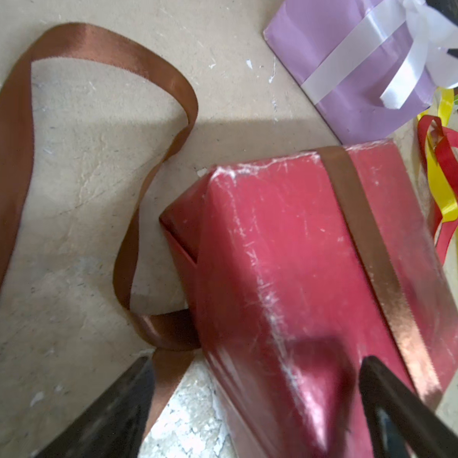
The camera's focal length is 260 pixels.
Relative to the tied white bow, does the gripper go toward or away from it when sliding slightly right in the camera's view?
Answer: Toward.
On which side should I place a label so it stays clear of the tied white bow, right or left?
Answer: Left.
